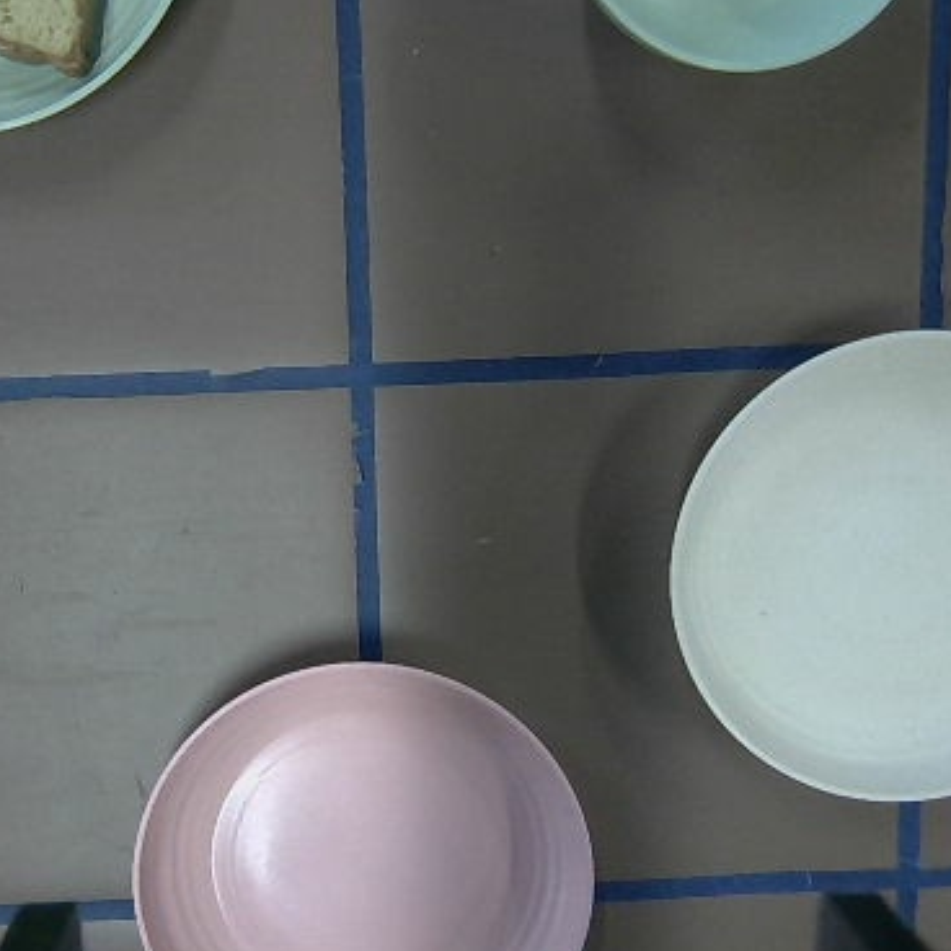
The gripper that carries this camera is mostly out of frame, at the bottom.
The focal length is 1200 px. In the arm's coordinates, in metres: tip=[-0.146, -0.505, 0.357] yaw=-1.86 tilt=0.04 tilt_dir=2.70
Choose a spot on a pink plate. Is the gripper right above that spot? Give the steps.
Pink plate: at (365, 874)
Where the gripper would land: (382, 501)
Error right in the image: about -0.009 m
Error up in the image: about -0.173 m
Image right, in the arm's axes = (cos(yaw), sin(yaw)) = (cos(-1.86), sin(-1.86)) = (-0.285, -0.958)
Image up, in the arm's axes = (-sin(yaw), cos(yaw)) = (0.958, -0.285)
Move = error right * image right + error up * image up = -0.009 * (-0.285, -0.958) + (-0.173) * (0.958, -0.285) = (-0.163, 0.058) m
Target = tip + move = (-0.146, -0.505) + (-0.163, 0.058) = (-0.309, -0.447) m
Length of the move = sqrt((-0.163)^2 + 0.058^2) = 0.173 m
Lined up (within 0.02 m)? 0.173 >= 0.02, so no
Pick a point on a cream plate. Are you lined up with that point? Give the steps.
Cream plate: at (910, 564)
Where the gripper would land: (382, 501)
Error right in the image: about 0.228 m
Error up in the image: about -0.028 m
Image right, in the arm's axes = (cos(yaw), sin(yaw)) = (cos(-1.86), sin(-1.86)) = (-0.285, -0.958)
Image up, in the arm's axes = (-sin(yaw), cos(yaw)) = (0.958, -0.285)
Move = error right * image right + error up * image up = 0.228 * (-0.285, -0.958) + (-0.028) * (0.958, -0.285) = (-0.092, -0.210) m
Target = tip + move = (-0.146, -0.505) + (-0.092, -0.210) = (-0.238, -0.715) m
Length of the move = sqrt((-0.092)^2 + (-0.210)^2) = 0.229 m
Lined up (within 0.02 m)? 0.229 >= 0.02, so no
